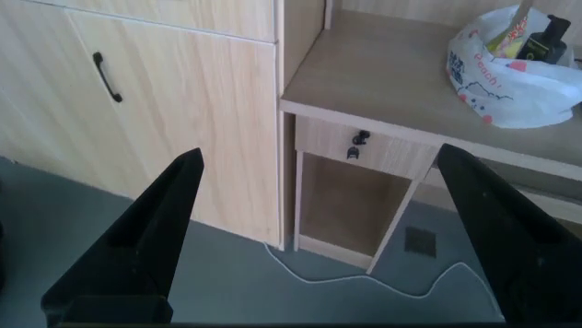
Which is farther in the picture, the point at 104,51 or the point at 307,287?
the point at 307,287

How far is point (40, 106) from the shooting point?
80.6cm

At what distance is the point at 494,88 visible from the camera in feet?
1.693

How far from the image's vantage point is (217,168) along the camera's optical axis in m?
0.753

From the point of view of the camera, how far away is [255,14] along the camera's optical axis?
1.504 ft

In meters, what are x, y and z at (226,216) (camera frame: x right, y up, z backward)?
(-0.196, -0.162, -0.912)

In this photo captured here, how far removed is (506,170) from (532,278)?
0.593m

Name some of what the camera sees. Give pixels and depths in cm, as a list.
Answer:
- floor (226, 274): 95.0 cm
- drawer lock (363, 135): 55.7 cm

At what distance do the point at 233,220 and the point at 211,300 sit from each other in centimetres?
24.8

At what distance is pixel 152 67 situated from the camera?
58.8 cm

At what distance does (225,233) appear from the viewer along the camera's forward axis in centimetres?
103.5

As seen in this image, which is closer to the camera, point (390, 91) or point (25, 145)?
point (390, 91)

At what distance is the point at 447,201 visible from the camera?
1076 millimetres

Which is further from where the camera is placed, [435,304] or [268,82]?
[435,304]

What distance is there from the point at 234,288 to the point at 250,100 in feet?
2.036

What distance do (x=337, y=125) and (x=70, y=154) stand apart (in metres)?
0.866

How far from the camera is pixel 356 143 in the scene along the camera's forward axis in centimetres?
56.0

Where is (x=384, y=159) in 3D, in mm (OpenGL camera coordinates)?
(184, 7, -596)
